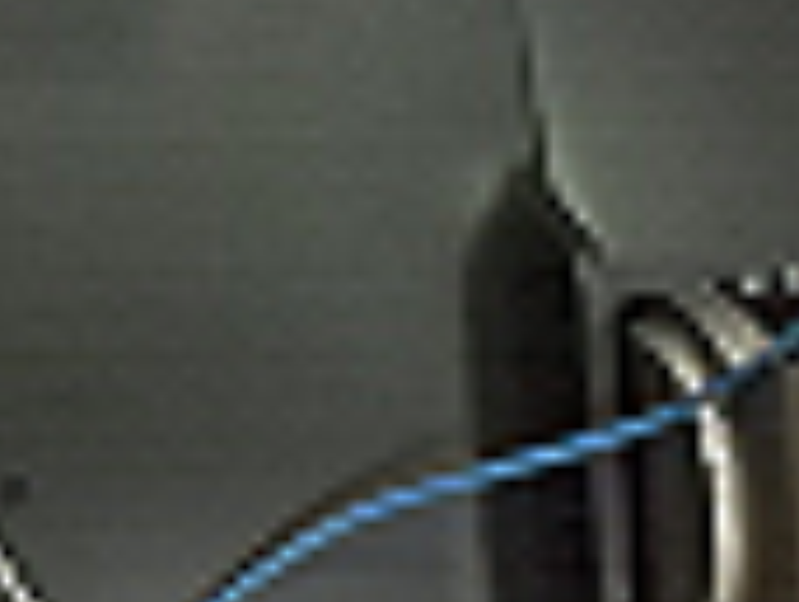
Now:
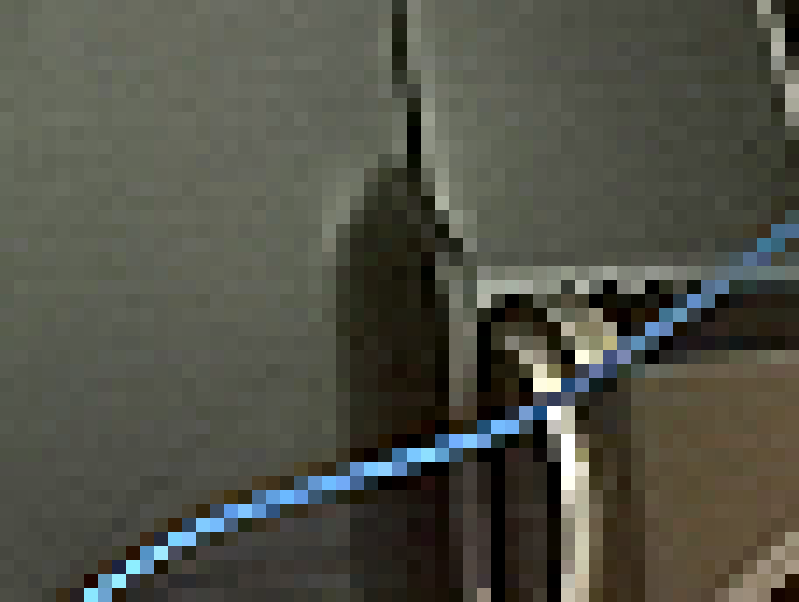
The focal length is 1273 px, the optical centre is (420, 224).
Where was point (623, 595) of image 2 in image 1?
[777, 588]
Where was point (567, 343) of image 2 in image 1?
[710, 341]
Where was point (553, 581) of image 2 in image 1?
[701, 575]
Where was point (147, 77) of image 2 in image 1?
[281, 80]
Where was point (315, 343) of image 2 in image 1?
[448, 338]
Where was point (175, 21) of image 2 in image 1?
[306, 24]
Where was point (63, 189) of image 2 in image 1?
[203, 190]
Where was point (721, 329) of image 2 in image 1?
out of view
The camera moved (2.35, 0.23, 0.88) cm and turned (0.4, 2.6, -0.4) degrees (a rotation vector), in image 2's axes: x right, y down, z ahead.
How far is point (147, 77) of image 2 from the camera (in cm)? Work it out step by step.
Same point in image 1: (281, 80)
Lens distortion: small
Corrected for the turn = (281, 80) rotated by (-0.4, -2.6, 0.4) degrees = (223, 87)
Shift in x = 223 - 147 = 76 px
Pixels from centre = 223 - 420 = -197 px
Depth = (focal length × move right - pixels from centre × move ahead) / shift = (1273 × 2.35 - (-197) × 0.88) / 76 = (2991.55 - (-173.36)) / 76 = 3164.91 / 76 = 41.6 cm
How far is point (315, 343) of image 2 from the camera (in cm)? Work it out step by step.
Same point in image 1: (448, 338)
Lens distortion: small
Corrected for the turn = (448, 338) rotated by (-0.4, -2.6, 0.4) degrees = (389, 347)
Shift in x = 389 - 315 = 74 px
Pixels from centre = 389 - 420 = -31 px
Depth = (focal length × move right - pixels from centre × move ahead) / shift = (1273 × 2.35 - (-31) × 0.88) / 74 = (2991.55 - (-27.28)) / 74 = 3018.83 / 74 = 40.8 cm
